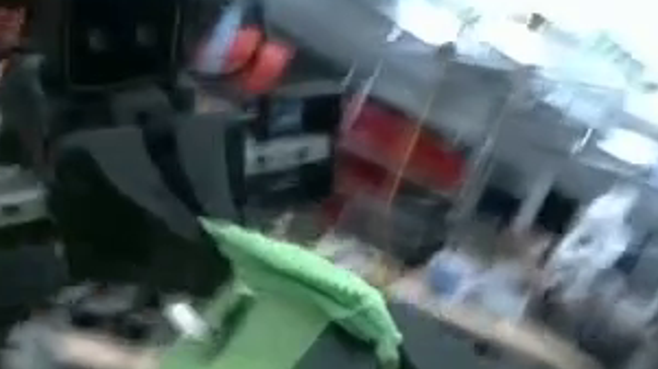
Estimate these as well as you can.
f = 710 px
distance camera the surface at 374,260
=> 3.07m.
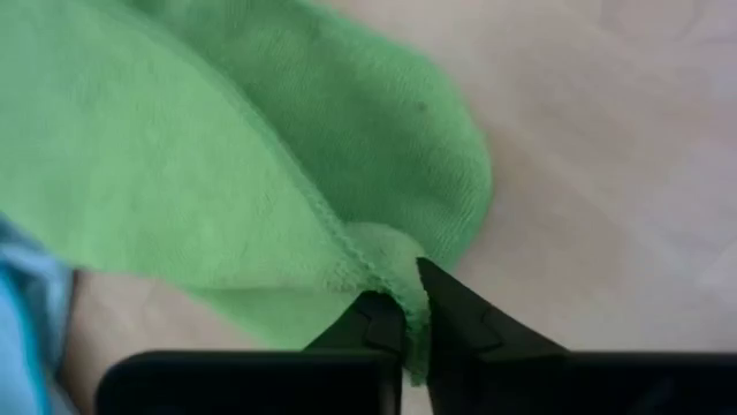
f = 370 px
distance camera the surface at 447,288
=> 0.08m.
